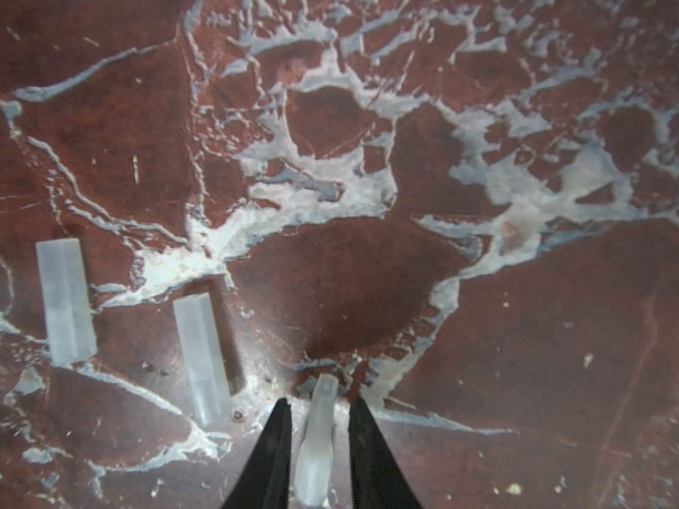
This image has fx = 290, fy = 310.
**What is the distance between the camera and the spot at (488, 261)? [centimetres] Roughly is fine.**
Close to 10 centimetres.

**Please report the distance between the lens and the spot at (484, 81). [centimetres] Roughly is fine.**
9 centimetres from the camera.

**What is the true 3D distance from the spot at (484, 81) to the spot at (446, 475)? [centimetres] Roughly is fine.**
It's about 13 centimetres.

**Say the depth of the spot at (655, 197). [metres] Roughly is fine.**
That's 0.09 metres.

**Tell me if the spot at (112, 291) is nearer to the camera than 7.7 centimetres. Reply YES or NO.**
NO

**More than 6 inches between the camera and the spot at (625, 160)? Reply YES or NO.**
NO

